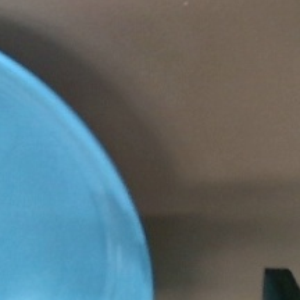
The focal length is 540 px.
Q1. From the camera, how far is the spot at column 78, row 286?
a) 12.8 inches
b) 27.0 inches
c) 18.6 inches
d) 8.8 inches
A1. d

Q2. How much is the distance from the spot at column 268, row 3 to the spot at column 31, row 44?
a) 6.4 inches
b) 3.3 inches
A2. b

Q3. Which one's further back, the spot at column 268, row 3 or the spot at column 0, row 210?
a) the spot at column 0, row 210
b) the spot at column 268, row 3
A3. a

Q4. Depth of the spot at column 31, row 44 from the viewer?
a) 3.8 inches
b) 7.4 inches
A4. b

